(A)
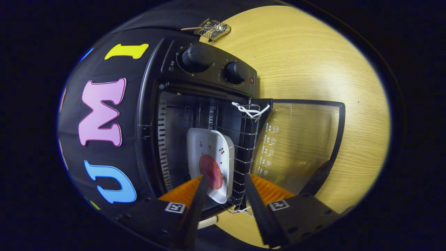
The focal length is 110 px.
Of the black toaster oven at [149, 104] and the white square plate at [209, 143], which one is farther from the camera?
the white square plate
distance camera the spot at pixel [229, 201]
about 21.3 cm
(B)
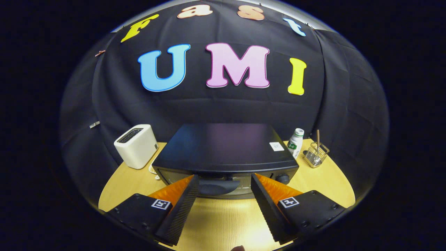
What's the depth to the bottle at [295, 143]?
about 36.9 cm
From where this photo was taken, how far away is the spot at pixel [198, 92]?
about 61.0 cm
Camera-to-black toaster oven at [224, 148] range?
about 26.0 cm
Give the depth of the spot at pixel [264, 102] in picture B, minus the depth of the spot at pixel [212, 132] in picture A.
49.2 cm
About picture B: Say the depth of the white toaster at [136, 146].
about 37.8 cm
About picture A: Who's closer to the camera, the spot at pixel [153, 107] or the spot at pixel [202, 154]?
the spot at pixel [153, 107]
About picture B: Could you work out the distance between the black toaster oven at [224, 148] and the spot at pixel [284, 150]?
about 14.1 cm
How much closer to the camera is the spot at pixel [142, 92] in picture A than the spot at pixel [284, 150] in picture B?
16.4 cm
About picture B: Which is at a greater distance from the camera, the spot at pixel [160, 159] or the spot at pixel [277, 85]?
the spot at pixel [277, 85]
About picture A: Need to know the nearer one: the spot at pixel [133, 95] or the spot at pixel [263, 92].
the spot at pixel [263, 92]
